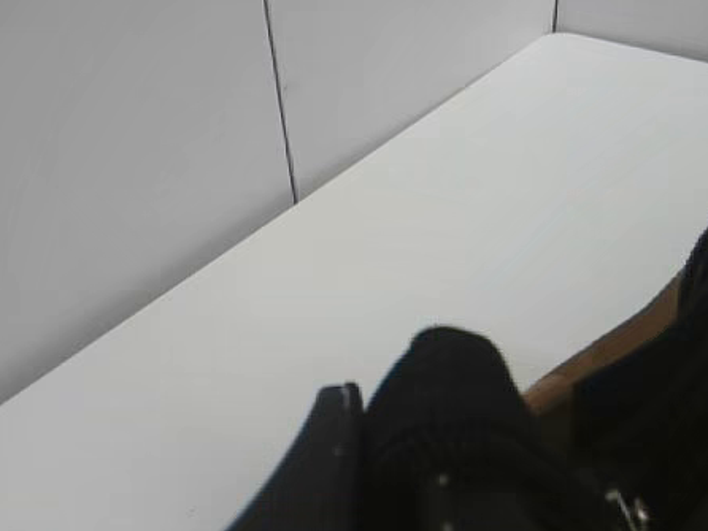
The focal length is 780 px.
- Locate the white panelled wall and estimate the distance from the camera (millimetres). Don't guess: give 'n/a' if it isn't shown.
- column 96, row 124, 458 mm
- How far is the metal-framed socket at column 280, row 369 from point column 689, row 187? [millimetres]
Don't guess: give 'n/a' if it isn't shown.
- n/a
